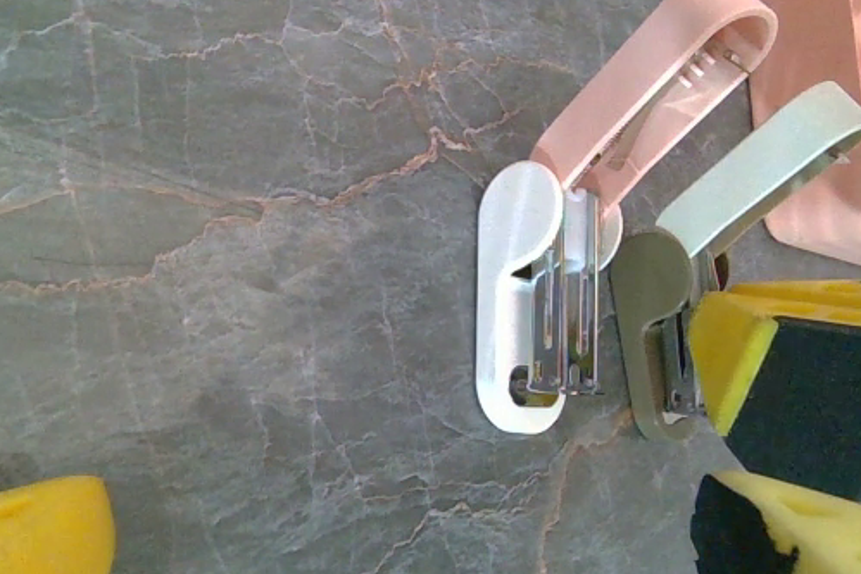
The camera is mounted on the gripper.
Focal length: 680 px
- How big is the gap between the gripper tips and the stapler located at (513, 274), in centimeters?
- Roughly 9 cm.
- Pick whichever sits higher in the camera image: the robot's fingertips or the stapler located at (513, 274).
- The stapler located at (513, 274).
